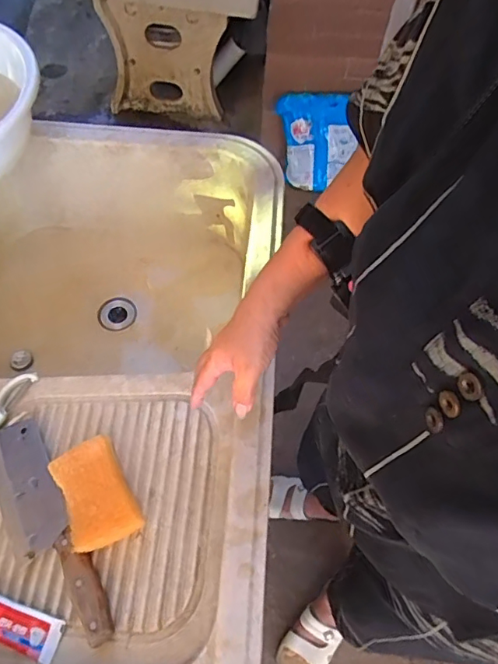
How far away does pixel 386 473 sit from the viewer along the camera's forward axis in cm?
31.7

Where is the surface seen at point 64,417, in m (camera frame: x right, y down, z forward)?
(-0.238, 0.111, 0.660)

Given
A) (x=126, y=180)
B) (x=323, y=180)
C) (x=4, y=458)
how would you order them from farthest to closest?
(x=323, y=180) > (x=126, y=180) > (x=4, y=458)

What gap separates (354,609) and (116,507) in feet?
1.177

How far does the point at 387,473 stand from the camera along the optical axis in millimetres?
316

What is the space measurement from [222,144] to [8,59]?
0.349m

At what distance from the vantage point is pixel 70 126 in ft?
2.639

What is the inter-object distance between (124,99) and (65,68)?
382 mm

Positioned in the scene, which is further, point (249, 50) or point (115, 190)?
point (249, 50)

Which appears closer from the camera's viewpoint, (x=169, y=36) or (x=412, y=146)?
(x=412, y=146)

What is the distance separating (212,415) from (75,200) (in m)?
0.511

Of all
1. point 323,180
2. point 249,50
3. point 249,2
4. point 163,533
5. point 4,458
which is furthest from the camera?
point 249,50

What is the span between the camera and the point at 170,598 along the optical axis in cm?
52.3

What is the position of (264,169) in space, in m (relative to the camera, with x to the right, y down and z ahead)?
(0.025, -0.250, 0.783)

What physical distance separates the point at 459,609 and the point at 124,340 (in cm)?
66.9

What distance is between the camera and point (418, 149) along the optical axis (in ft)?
0.946

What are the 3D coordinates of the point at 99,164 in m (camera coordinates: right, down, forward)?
(-0.244, -0.275, 0.836)

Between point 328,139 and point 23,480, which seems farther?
point 328,139

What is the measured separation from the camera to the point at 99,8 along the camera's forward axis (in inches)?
61.81

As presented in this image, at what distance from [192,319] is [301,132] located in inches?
39.23

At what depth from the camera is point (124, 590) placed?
53.8cm

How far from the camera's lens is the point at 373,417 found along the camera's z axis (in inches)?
12.57

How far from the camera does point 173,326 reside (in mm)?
888
